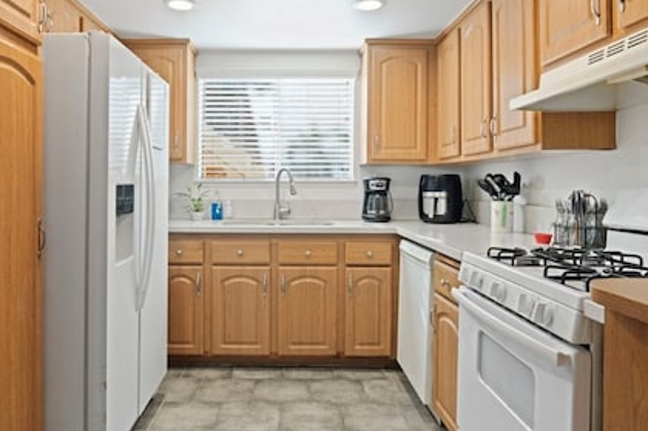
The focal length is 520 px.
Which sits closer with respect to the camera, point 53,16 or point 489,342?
point 489,342

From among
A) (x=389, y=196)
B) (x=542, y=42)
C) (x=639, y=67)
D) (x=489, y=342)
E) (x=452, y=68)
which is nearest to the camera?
(x=639, y=67)

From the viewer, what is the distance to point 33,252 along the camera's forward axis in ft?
5.87

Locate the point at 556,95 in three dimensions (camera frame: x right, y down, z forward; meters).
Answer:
(0.79, -0.41, 1.83)

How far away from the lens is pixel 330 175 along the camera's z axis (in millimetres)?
4072

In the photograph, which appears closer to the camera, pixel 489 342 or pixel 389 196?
pixel 489 342

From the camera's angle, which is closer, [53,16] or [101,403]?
[101,403]

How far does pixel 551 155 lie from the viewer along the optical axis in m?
2.79

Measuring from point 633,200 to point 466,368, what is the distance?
2.88 ft

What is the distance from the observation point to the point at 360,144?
13.2 ft

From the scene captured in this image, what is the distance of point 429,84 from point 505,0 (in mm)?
1190

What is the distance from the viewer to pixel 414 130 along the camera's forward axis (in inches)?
147

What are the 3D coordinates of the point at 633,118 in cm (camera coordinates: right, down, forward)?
(119, -38, 211)

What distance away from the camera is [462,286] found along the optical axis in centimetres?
219

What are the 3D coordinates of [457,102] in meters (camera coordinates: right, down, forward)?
(0.82, -0.70, 3.26)

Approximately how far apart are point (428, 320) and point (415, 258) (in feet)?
1.16

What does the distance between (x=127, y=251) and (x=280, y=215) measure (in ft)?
6.00

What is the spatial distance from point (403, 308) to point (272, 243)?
0.91m

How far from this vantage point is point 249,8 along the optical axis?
114 inches

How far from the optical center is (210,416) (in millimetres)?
2730

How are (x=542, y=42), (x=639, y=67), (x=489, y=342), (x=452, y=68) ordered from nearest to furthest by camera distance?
1. (x=639, y=67)
2. (x=489, y=342)
3. (x=542, y=42)
4. (x=452, y=68)

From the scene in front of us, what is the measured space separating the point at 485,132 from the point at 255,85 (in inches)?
74.3

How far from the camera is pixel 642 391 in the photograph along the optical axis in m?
0.99
